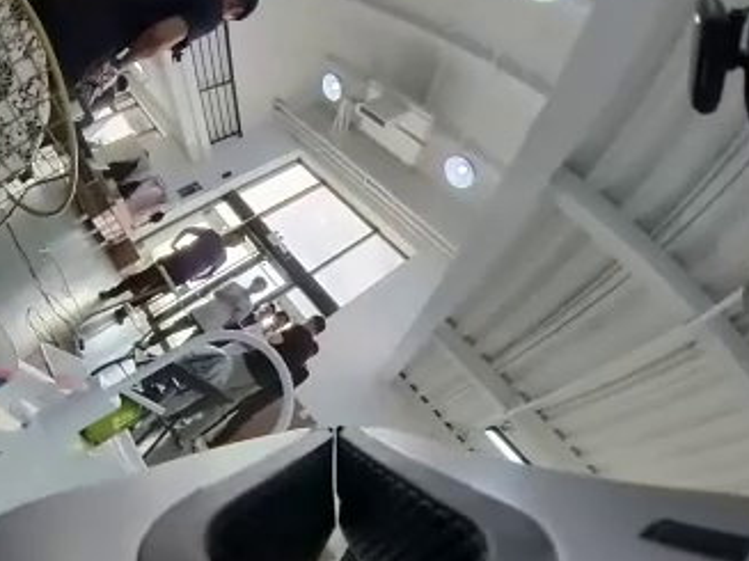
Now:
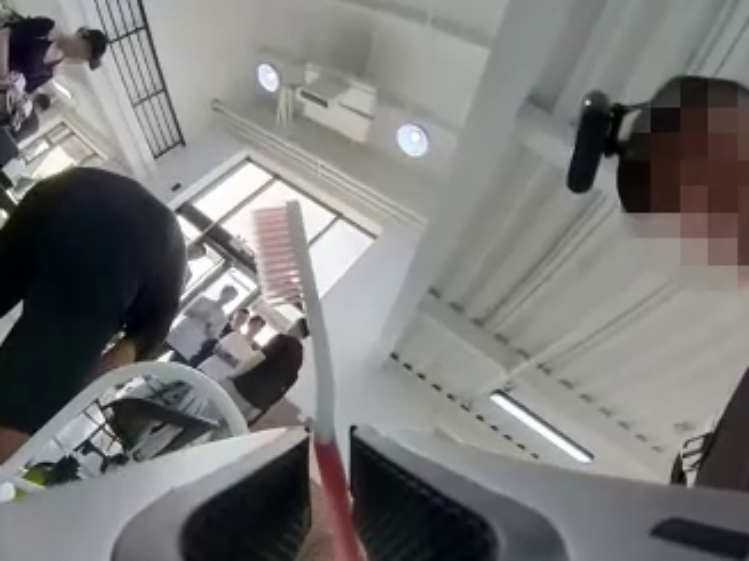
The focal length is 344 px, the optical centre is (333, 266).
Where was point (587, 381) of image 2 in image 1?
[579, 435]
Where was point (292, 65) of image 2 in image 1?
[356, 79]
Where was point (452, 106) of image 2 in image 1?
[502, 145]
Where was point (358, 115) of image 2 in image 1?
[411, 139]
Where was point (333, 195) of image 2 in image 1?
[373, 210]
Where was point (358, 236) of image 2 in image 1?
[390, 254]
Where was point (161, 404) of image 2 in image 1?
[189, 370]
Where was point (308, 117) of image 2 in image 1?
[363, 132]
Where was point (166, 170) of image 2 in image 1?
[219, 157]
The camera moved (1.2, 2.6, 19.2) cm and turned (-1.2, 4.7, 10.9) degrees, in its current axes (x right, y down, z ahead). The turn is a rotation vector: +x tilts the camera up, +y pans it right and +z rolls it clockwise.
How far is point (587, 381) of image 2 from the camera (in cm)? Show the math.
Match in image 1: (579, 435)
Lens distortion: too large to triangulate
Depth by eye ≈ 246.7 cm
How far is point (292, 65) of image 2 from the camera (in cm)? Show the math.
Match in image 1: (356, 79)
Lens distortion: too large to triangulate
Depth by eye ≈ 542.9 cm
